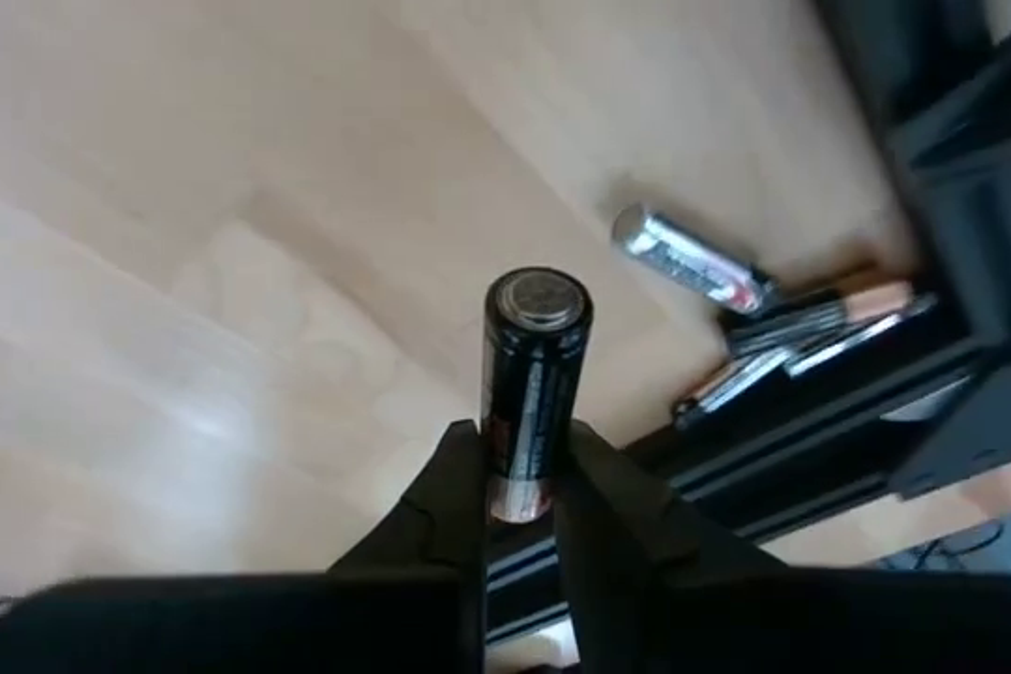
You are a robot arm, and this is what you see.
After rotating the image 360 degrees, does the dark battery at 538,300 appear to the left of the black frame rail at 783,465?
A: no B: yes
B
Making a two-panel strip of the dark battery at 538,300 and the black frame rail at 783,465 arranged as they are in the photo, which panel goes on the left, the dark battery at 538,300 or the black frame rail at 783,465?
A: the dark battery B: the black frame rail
A
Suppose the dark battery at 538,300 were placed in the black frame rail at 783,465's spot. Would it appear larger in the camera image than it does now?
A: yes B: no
B
